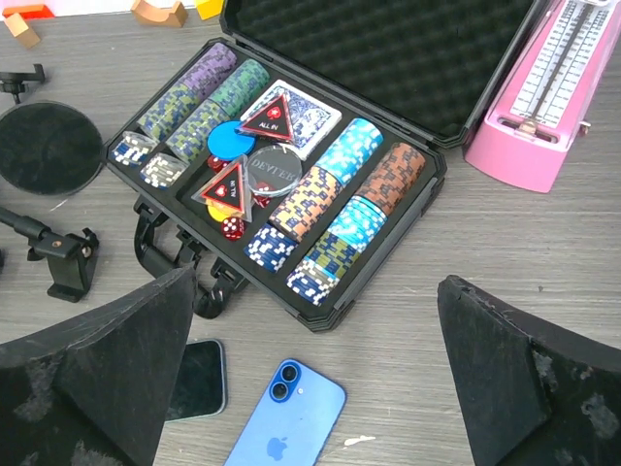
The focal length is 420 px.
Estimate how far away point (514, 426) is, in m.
0.091
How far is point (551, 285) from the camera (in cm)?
39.9
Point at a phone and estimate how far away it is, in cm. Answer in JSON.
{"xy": [198, 393], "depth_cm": 40.2}
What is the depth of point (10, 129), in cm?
44.8
